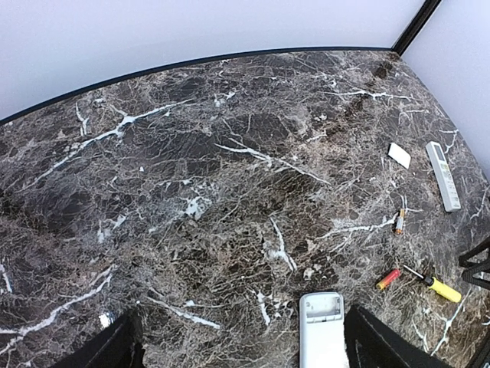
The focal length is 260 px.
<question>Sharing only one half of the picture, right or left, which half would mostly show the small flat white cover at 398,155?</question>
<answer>right</answer>
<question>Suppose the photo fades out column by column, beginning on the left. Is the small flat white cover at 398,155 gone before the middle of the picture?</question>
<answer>no</answer>
